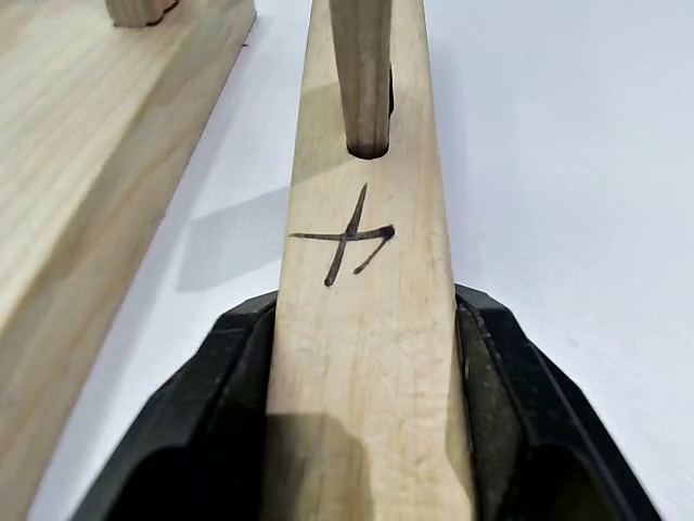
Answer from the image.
how far away is pixel 326,280 from pixel 62,167
(in cm) Digits only.
10.5
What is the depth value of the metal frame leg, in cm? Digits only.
No metal frame leg in view
how far away is the marked leg from the camera in this shot
(in cm) Digits only.
9.3
